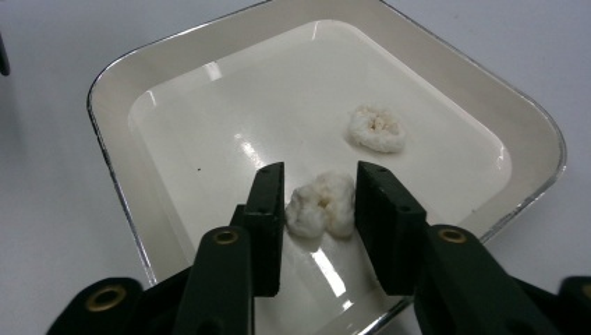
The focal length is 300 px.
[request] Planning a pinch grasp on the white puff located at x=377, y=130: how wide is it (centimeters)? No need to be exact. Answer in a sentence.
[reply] It measures about 2 centimeters.
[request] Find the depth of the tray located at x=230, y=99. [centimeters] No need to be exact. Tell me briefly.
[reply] Approximately 15 centimeters.
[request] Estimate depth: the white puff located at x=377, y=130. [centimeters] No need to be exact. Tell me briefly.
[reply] About 12 centimeters from the camera.
